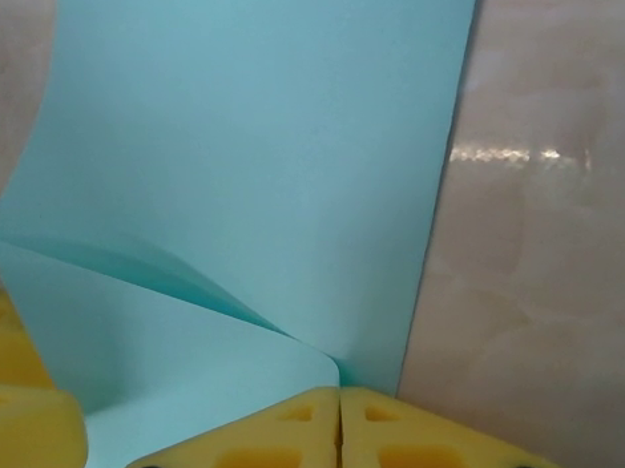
gap fingertips the teal-blue paper at x=234, y=156 ... 5.0cm
